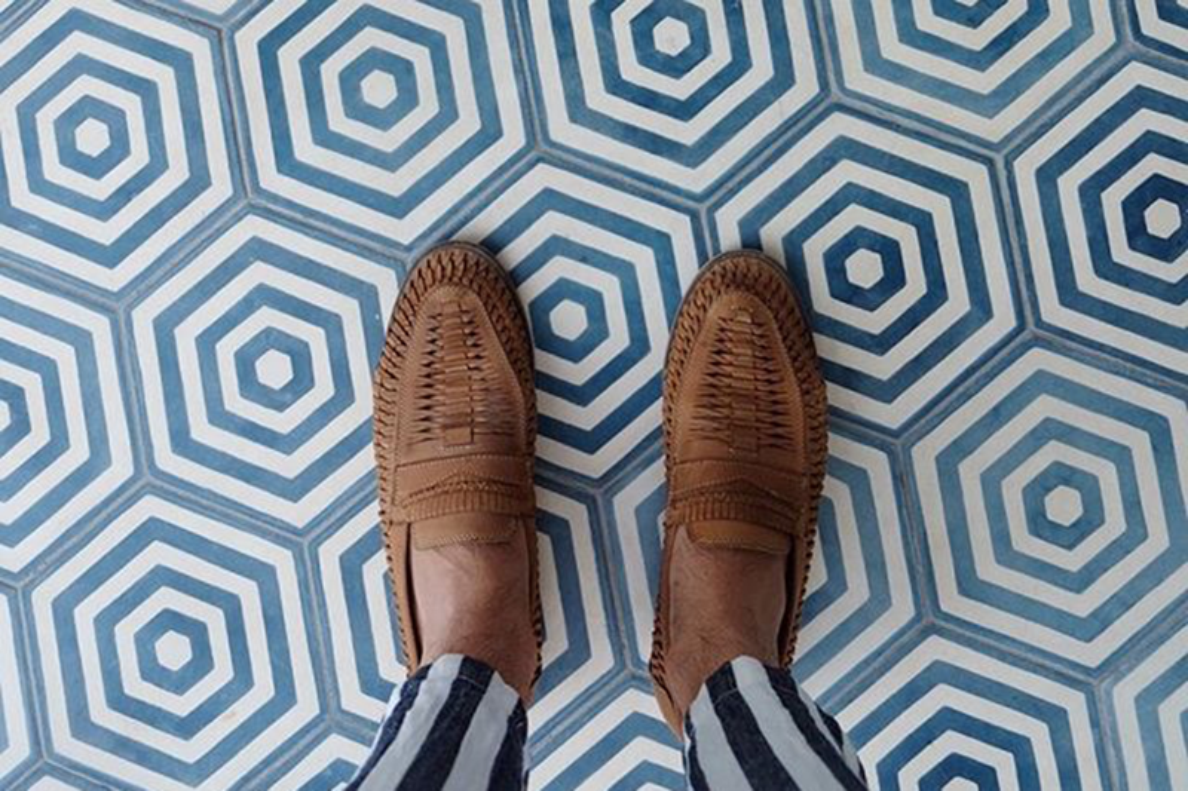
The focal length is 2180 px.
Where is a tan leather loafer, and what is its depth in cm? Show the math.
Pixel: (740, 434)
Endpoints: (682, 732), (753, 255)
Span in the image = √((753 - 682)² + (732 - 255)²) = 482 px
True span ≈ 29.0 cm
Distance = focal length × true span / span in the image = 2180 × 29.0 / 482 = 131.2 cm
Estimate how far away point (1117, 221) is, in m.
1.317
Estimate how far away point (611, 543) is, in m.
1.344
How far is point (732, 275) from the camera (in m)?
1.305
